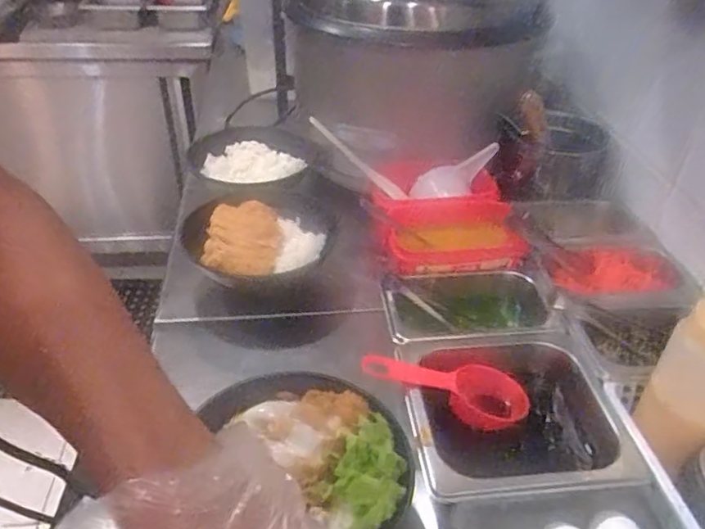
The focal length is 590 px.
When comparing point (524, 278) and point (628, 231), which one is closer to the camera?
point (524, 278)

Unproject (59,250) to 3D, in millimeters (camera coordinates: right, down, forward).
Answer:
(-150, -7, 300)

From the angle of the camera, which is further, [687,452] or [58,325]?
[687,452]

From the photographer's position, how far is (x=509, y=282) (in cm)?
66.3

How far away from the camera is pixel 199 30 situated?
1485mm

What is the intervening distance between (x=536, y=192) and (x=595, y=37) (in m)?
0.356

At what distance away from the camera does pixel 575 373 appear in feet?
1.755

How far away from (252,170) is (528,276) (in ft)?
1.495

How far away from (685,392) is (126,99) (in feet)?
4.886

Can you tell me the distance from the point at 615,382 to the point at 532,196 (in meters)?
0.325

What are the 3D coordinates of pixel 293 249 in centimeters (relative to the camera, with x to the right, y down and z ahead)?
(-7.0, -1.8, 69.5)

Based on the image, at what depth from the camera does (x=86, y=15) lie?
1.471 metres

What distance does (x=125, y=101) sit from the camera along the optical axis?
5.106 ft

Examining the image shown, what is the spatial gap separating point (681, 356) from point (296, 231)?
43.9 centimetres

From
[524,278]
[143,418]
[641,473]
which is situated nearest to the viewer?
[143,418]

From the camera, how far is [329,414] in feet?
1.608

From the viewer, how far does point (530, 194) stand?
0.792 meters

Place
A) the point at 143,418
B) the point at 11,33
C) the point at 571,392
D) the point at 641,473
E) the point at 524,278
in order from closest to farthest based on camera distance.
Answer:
the point at 143,418 → the point at 641,473 → the point at 571,392 → the point at 524,278 → the point at 11,33

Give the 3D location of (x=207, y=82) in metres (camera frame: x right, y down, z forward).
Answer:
(-0.373, -0.469, 1.511)

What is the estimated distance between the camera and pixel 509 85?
2.848 feet

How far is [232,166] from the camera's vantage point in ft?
2.933

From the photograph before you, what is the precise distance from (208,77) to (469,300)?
1.106 m
